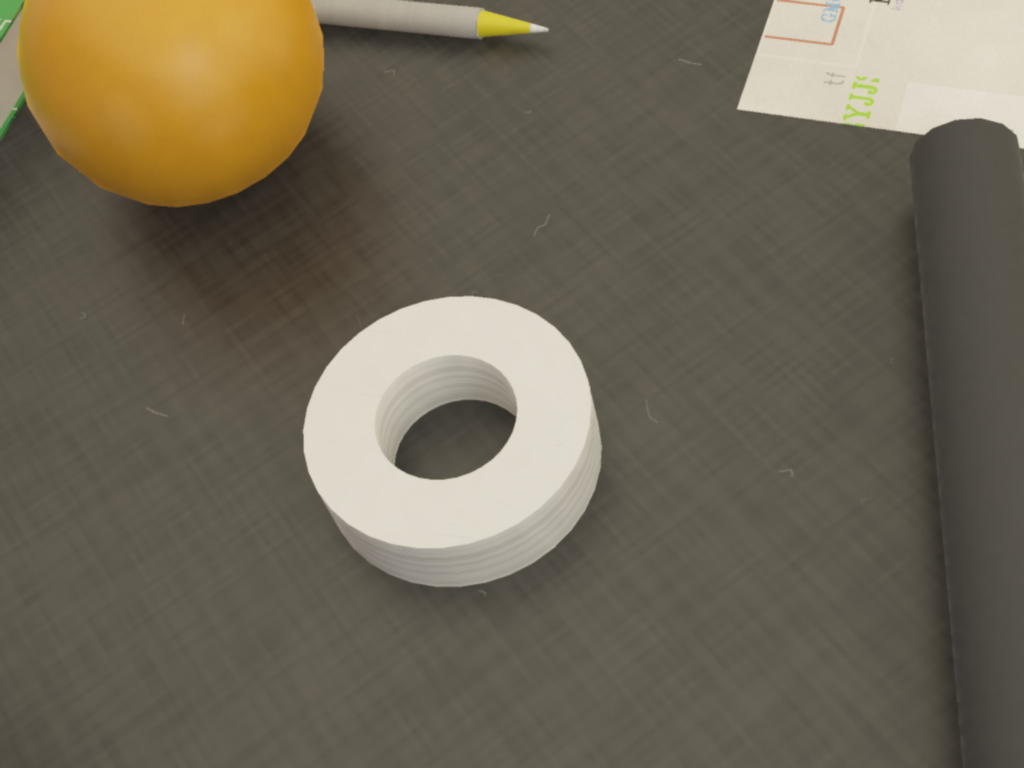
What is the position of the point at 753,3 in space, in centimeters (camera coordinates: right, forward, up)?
(6.5, 40.9, 10.3)

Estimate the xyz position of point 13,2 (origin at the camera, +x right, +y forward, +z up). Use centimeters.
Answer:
(-14.1, 42.9, 10.8)

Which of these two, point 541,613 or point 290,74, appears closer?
point 541,613

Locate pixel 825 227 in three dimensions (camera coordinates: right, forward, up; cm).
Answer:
(7.6, 36.5, 3.8)

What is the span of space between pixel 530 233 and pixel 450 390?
0.168 ft

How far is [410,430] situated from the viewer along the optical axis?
1.160ft

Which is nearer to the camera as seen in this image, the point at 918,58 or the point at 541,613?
the point at 541,613

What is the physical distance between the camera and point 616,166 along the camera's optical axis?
0.386 metres

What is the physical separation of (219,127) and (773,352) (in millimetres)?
141

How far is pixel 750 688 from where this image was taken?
306 mm

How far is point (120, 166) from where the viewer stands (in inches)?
14.34

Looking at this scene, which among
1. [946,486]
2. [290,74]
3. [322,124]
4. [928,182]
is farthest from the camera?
[322,124]

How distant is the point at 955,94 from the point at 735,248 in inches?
2.80

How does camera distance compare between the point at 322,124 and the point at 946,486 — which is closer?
the point at 946,486

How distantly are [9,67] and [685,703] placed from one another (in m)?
0.266

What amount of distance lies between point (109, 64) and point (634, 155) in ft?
0.429

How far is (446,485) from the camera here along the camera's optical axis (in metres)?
0.322

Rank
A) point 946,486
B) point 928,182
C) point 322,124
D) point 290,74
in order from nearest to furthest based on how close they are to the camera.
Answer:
point 946,486 < point 928,182 < point 290,74 < point 322,124

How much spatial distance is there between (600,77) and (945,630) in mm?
176

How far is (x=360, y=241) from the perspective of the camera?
387mm

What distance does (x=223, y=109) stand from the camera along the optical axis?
35.7cm

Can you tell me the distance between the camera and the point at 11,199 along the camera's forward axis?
41.6cm

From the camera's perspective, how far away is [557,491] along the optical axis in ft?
1.039
